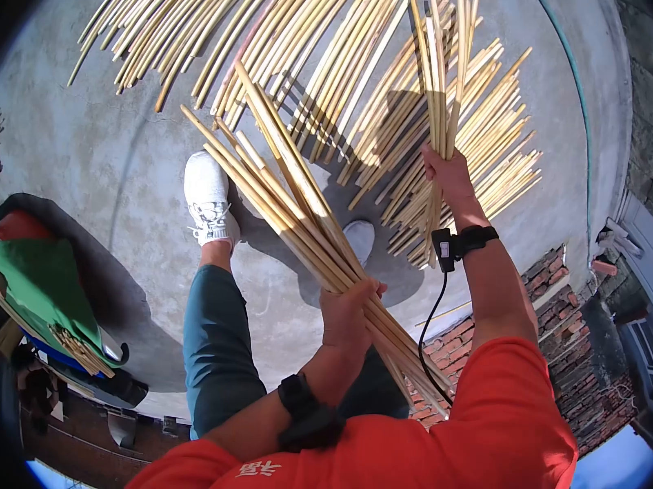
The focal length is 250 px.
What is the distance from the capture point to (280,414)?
0.220 metres

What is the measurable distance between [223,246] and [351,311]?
31.6 centimetres

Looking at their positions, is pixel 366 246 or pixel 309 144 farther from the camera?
pixel 366 246

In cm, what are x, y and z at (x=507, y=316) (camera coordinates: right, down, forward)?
(23.4, 9.6, 25.3)

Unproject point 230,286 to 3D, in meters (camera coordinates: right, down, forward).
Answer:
(-0.177, 0.077, 0.435)

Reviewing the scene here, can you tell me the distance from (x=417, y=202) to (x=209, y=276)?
0.529 m

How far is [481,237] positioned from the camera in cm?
31.6

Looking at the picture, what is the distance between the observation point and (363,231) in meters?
0.623

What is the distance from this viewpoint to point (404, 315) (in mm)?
1122

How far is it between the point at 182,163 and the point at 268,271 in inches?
16.02

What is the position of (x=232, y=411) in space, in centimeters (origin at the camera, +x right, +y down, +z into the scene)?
(-11.9, 20.5, 24.3)

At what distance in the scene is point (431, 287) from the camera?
1.019 m

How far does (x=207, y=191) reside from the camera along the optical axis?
454 mm

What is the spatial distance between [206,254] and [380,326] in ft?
1.138

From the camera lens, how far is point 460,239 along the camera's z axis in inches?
13.53

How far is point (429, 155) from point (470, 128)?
0.795 ft

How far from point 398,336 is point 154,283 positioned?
0.740 meters

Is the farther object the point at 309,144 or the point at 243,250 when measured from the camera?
the point at 243,250

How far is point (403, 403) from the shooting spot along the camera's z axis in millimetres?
390

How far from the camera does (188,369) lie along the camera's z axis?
29.6 cm
